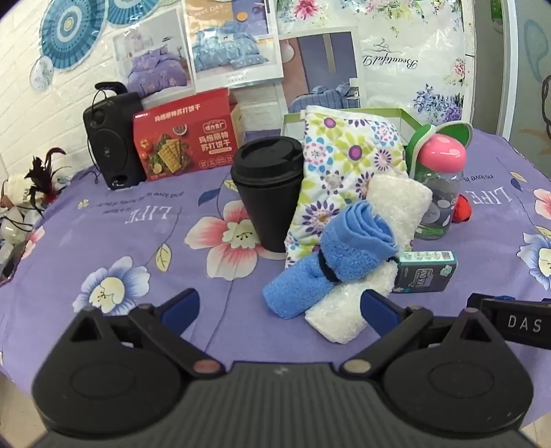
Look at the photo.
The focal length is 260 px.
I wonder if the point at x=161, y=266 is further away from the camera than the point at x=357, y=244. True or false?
True.

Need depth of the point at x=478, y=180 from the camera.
38.5cm.

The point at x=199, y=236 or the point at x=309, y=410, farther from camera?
The point at x=199, y=236.

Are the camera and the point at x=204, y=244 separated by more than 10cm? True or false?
True.

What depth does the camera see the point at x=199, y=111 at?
45.9cm.

